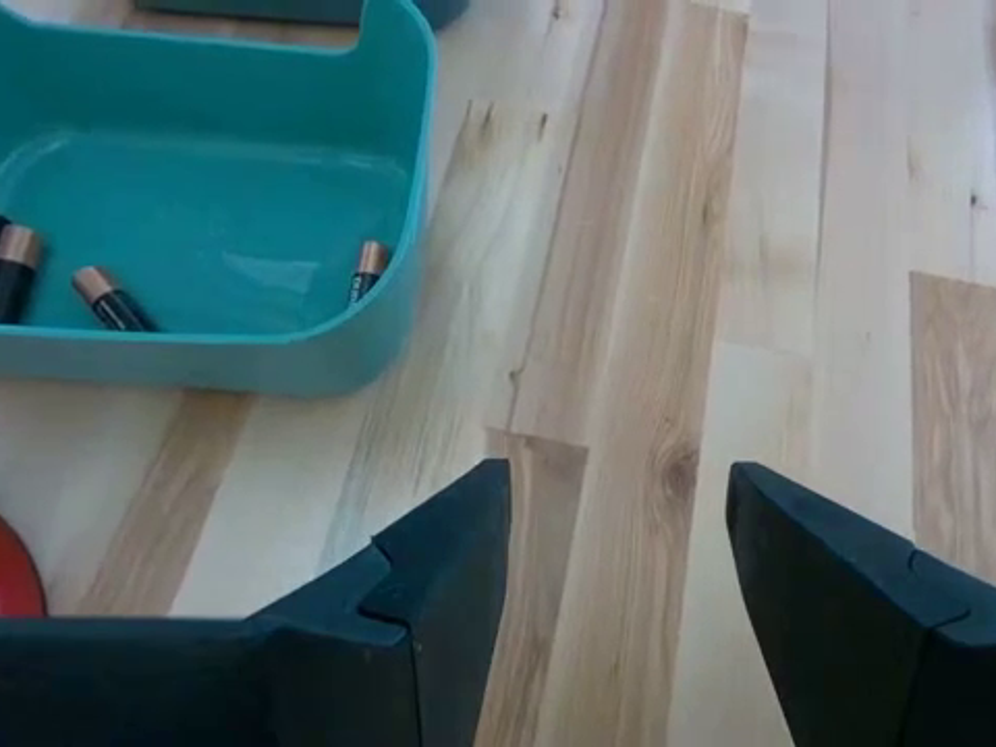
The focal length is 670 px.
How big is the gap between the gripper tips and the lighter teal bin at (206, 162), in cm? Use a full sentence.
The straight-line distance between the gripper tips and the lighter teal bin is 27.4cm.
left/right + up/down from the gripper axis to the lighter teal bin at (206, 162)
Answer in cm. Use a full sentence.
The sideways and vertical offset from the gripper's axis to the lighter teal bin at (206, 162) is 16.9cm left and 4.5cm up.
